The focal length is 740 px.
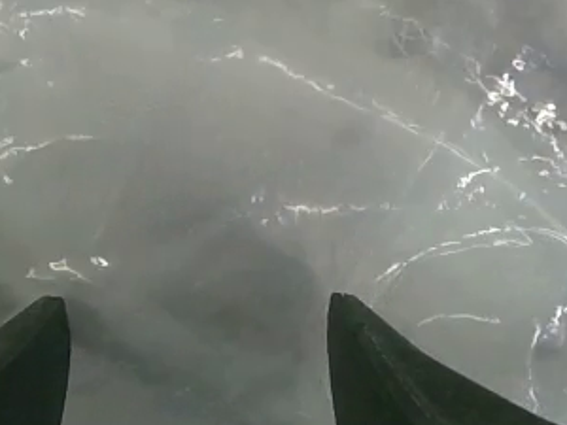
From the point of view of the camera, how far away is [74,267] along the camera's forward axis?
0.152 m

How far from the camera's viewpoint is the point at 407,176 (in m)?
0.165

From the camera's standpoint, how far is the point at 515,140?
0.170 m

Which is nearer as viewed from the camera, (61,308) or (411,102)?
(61,308)

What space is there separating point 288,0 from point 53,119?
55 millimetres

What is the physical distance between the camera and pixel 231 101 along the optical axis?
15.6 cm

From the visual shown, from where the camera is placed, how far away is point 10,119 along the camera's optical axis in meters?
0.146

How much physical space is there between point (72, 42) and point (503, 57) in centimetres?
9.3

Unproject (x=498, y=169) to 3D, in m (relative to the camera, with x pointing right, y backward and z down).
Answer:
(0.048, -0.170, -0.010)

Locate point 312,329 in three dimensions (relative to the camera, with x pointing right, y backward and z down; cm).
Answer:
(0.6, -16.4, 2.6)

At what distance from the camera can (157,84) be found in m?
0.152

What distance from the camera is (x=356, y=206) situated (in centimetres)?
16.3

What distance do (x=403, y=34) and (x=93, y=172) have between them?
7.2 cm

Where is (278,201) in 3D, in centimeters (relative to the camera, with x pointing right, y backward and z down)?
(-0.1, -16.0, -0.2)

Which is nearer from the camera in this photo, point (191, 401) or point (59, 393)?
point (59, 393)

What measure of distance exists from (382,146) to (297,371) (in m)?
0.053

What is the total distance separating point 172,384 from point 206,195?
41 mm

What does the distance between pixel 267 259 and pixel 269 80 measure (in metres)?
0.038

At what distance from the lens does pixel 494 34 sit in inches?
6.55

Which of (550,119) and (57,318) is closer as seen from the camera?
(57,318)

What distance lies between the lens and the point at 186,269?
15.7 centimetres
